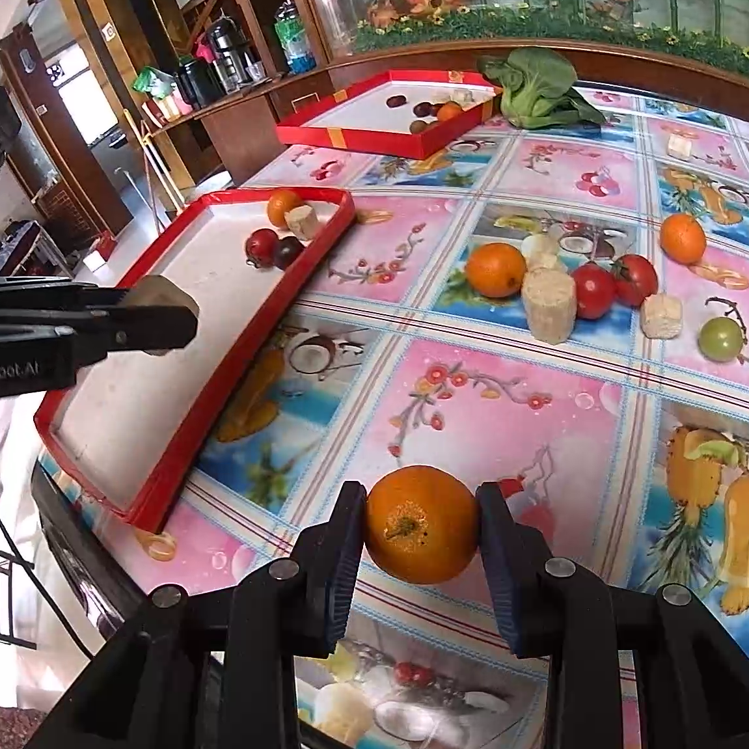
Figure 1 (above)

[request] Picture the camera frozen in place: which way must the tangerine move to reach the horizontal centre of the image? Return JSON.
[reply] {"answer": "left"}
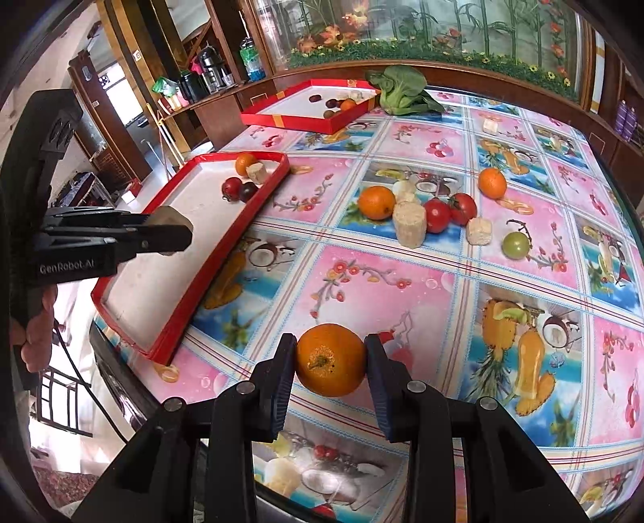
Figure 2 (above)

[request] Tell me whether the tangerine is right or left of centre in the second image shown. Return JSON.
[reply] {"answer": "right"}
